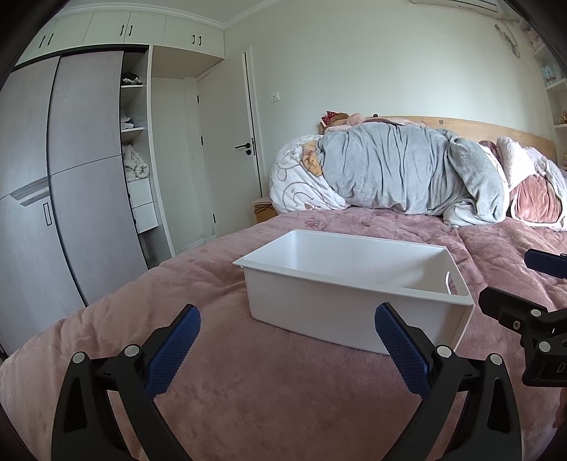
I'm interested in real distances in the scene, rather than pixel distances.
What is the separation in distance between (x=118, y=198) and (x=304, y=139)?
1.28 meters

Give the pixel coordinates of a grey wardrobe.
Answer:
(78, 177)

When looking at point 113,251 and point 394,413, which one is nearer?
point 394,413

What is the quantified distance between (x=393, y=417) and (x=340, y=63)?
72.69 inches

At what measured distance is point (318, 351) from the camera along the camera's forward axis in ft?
0.80

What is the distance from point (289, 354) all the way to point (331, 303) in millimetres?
84

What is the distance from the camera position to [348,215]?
32.71 inches

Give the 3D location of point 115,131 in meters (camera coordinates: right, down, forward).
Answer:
(-1.199, -0.802, 1.017)

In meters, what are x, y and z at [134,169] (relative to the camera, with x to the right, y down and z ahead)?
(-1.149, -0.572, 1.290)

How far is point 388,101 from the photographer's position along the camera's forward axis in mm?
1113

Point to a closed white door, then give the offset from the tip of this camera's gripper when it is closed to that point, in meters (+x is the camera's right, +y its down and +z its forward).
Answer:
(227, 149), offset (-0.591, -0.999, 1.867)

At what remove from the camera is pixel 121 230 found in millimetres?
1199

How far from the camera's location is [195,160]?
87.21 inches

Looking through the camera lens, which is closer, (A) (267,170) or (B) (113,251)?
(B) (113,251)

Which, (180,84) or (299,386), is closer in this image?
(299,386)

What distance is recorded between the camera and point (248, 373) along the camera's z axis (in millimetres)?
220

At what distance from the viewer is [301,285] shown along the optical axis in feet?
0.80

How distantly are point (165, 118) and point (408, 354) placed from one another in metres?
2.60

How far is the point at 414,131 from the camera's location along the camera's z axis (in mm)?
746
